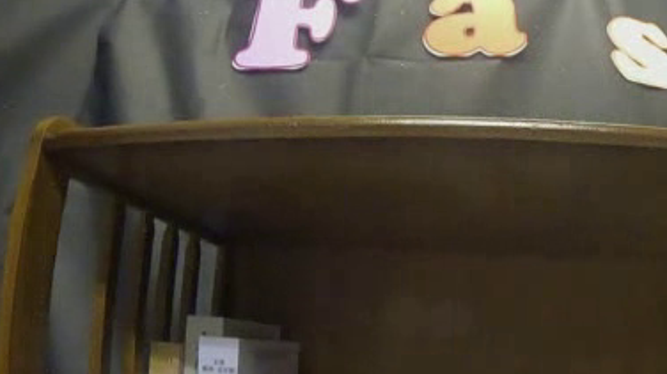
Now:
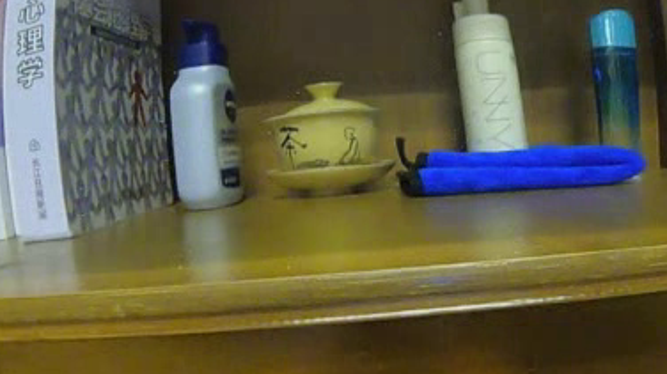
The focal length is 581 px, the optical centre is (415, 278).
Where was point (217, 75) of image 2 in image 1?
out of view
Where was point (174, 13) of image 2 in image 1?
out of view
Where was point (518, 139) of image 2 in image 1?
out of view
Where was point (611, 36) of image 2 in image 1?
out of view
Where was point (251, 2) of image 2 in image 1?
out of view
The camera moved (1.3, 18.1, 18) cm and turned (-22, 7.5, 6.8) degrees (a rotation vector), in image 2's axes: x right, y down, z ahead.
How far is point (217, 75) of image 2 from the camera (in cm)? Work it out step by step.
Match in image 1: out of view, so can't triangulate
Depth ≈ 33.2 cm
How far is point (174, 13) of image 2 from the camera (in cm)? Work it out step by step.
Match in image 1: out of view, so can't triangulate
Depth ≈ 42.5 cm
